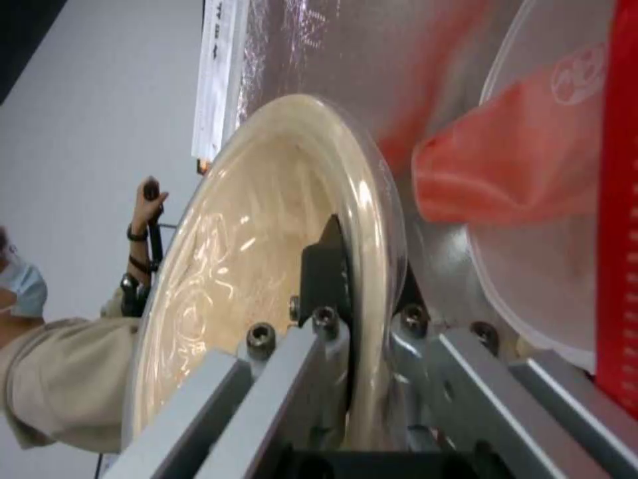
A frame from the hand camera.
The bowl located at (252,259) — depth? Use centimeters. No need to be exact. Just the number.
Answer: 18
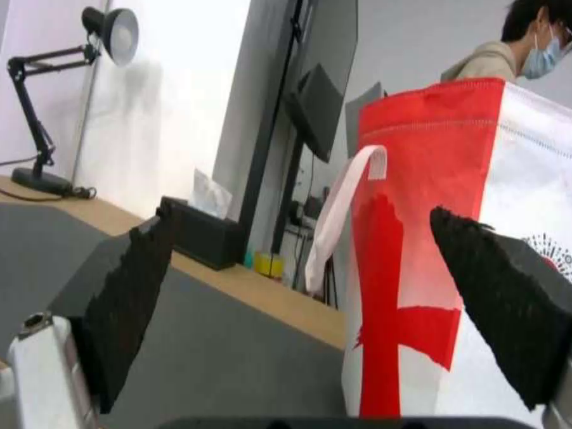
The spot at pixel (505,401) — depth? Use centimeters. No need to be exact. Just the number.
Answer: 20
